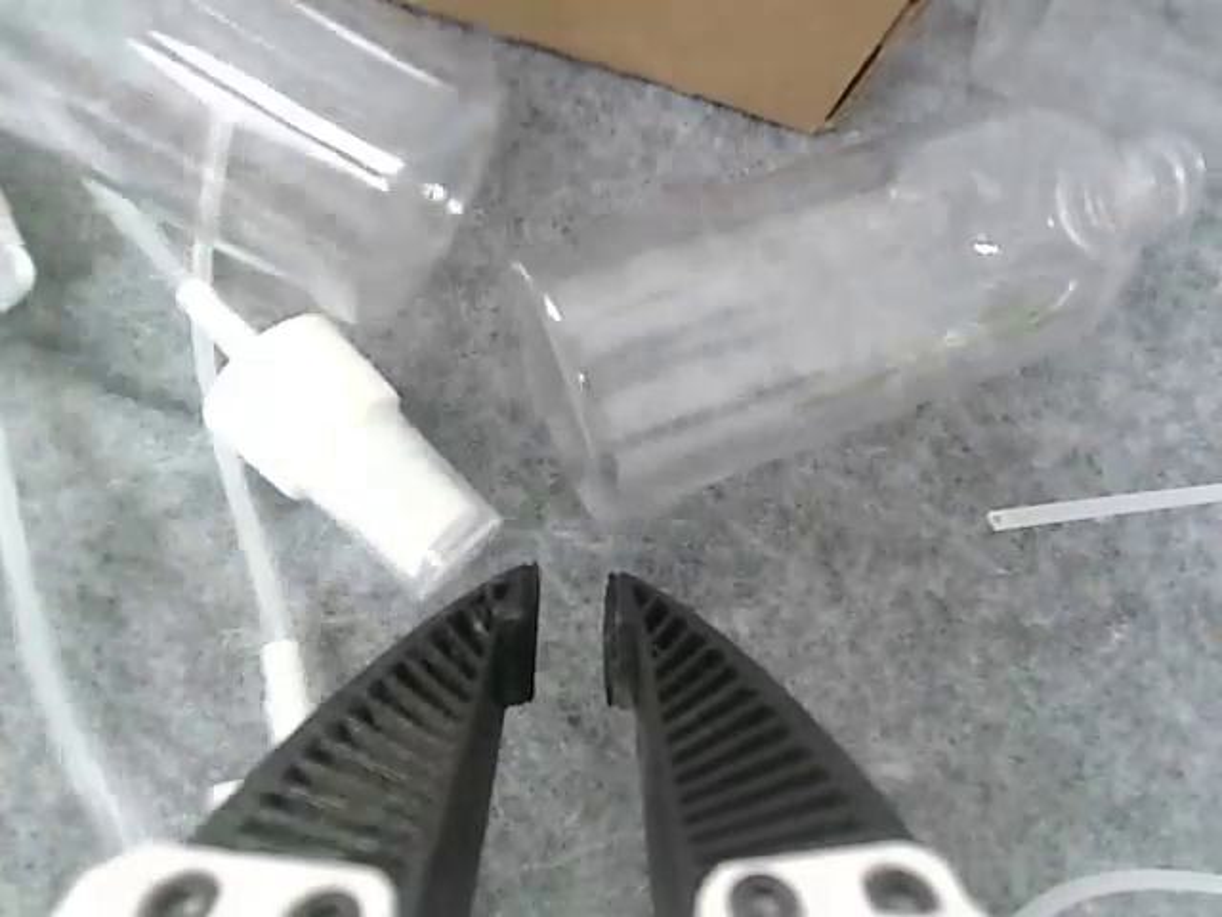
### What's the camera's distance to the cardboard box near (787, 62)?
0.151 m

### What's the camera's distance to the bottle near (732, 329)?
0.151 m

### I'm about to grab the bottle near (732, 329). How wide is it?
0.048 m

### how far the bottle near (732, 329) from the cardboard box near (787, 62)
0.048 m

